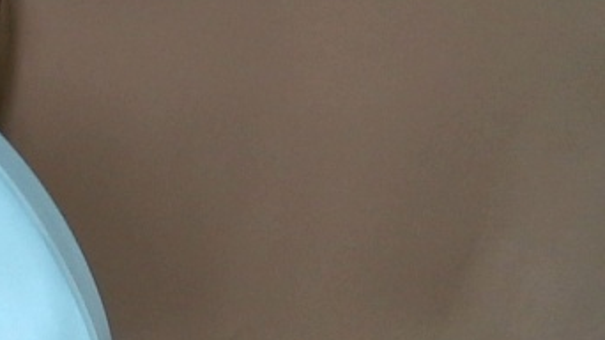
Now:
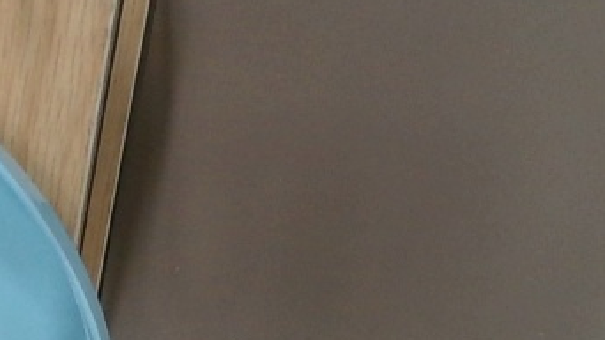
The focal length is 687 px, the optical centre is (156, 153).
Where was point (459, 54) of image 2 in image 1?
[207, 49]
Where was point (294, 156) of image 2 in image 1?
[99, 113]
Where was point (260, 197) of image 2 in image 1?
[77, 141]
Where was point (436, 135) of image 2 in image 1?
[194, 103]
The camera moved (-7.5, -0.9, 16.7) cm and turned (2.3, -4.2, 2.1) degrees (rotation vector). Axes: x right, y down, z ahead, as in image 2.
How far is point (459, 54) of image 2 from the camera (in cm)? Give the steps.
Same point in image 1: (207, 49)
Lens distortion: small
With the camera's turn undone = (207, 49) rotated by (-2.3, 4.2, -2.1) degrees = (254, 74)
Parallax in x = 254 − 459 = -205 px
Pixels from centre = 254 − 156 = 98 px
Depth = (focal length × move right − pixels from centre × move ahead) ÷ parallax = (687 × (-7.5) − 98 × 16.7) ÷ (-205) = (-5152.5 − 1636.6) ÷ (-205) = -6789.1 ÷ (-205) = 33.1 cm
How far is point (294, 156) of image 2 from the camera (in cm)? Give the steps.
Same point in image 1: (99, 113)
Lens distortion: small
With the camera's turn undone = (99, 113) rotated by (-2.3, 4.2, -2.1) degrees = (149, 142)
Parallax in x = 149 − 294 = -145 px
Pixels from centre = 149 − 156 = -7 px
Depth = (focal length × move right − pixels from centre × move ahead) ÷ parallax = (687 × (-7.5) − (-7) × 16.7) ÷ (-145) = (-5152.5 − (-116.9)) ÷ (-145) = -5035.6 ÷ (-145) = 34.7 cm
